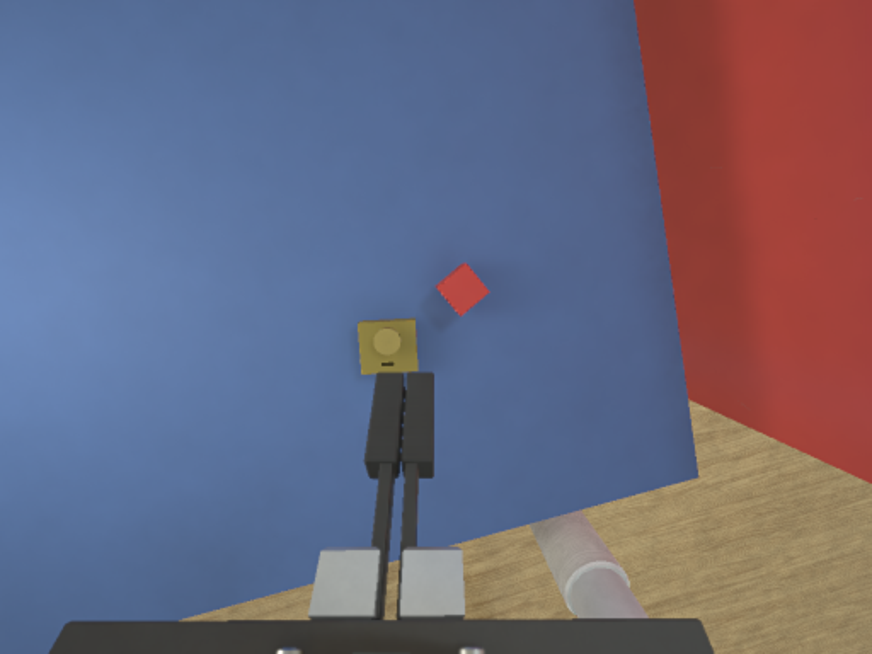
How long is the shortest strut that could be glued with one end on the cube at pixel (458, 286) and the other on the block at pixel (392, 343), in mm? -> about 42 mm
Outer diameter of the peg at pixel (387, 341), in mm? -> about 30 mm
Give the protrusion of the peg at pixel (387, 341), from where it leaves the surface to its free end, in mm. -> about 10 mm
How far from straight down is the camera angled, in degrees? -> about 10°
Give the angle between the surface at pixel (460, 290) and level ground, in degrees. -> about 0°
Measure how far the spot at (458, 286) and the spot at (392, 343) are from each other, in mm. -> about 95 mm
